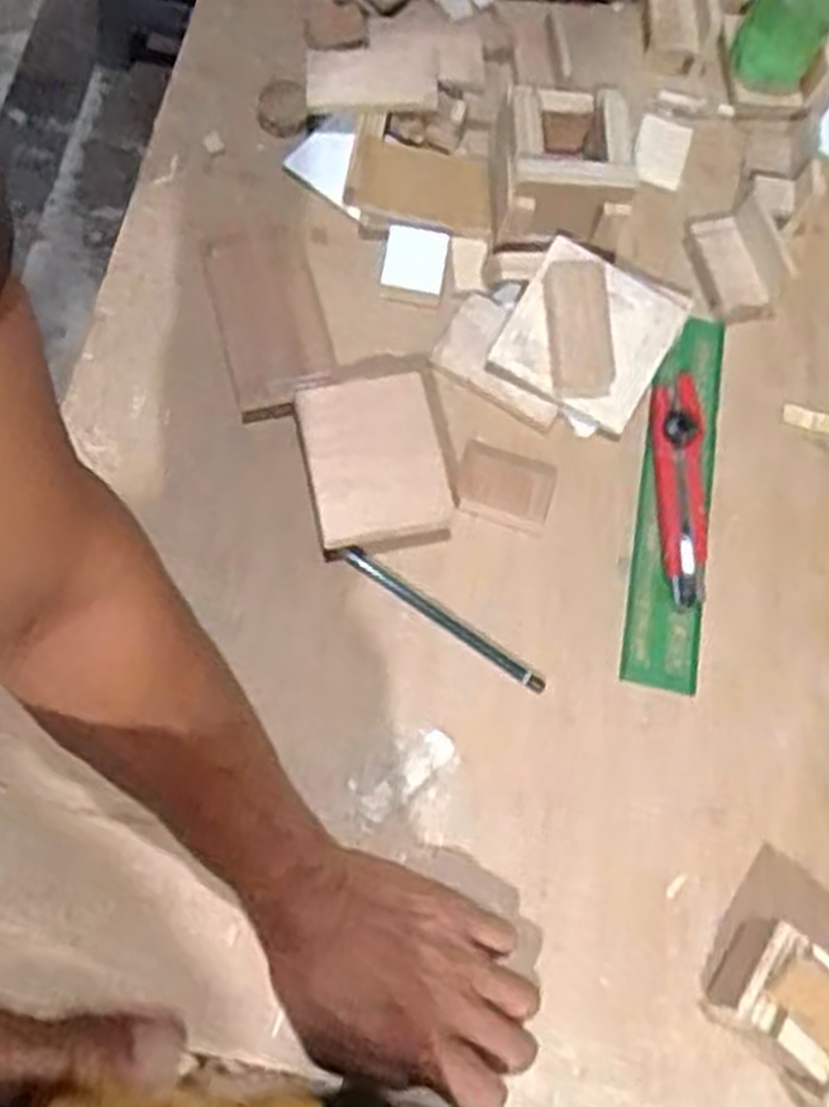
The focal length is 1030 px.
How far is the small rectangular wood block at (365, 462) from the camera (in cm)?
62.5
